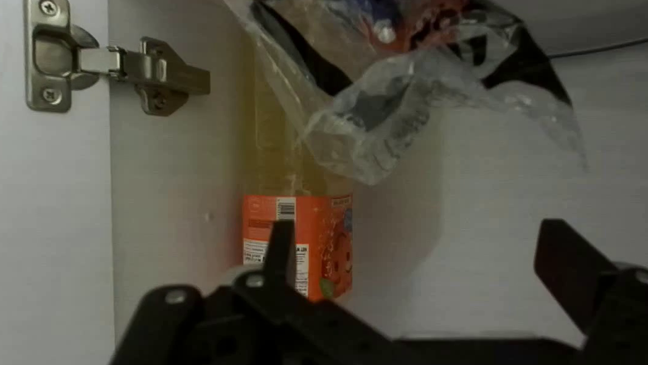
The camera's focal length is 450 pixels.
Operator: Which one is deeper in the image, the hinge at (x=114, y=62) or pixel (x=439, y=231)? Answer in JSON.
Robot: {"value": "pixel (x=439, y=231)"}
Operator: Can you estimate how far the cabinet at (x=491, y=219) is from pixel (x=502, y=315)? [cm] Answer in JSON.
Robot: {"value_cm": 9.7}
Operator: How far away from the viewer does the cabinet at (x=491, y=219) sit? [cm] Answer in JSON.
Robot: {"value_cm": 43.4}
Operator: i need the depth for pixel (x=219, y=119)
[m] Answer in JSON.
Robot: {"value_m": 0.352}
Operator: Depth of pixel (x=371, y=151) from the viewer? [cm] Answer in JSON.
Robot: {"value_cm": 18.7}
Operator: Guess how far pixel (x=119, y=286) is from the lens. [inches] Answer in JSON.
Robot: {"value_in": 11.2}
